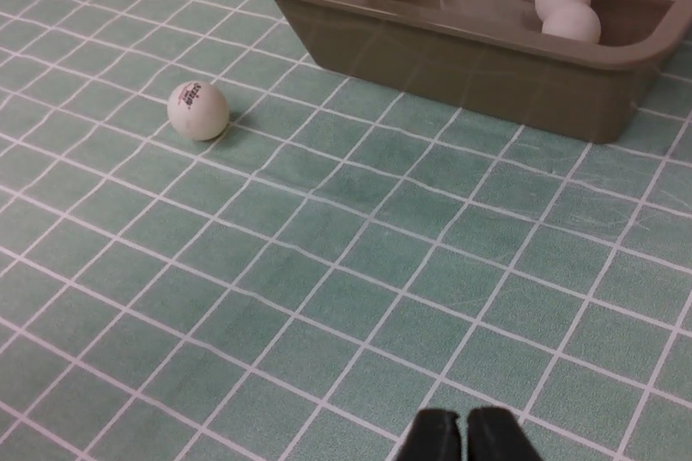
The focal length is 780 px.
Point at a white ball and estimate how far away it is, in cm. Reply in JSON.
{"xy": [196, 102], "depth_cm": 54.3}
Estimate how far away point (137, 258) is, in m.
0.502
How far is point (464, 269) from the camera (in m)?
0.457
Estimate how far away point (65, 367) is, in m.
0.452
